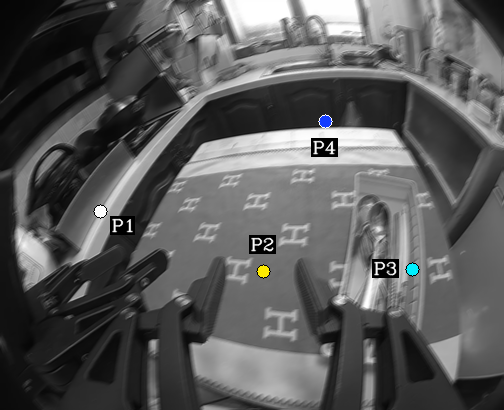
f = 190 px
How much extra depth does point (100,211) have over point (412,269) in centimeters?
19.3

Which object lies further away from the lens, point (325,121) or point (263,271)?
point (325,121)

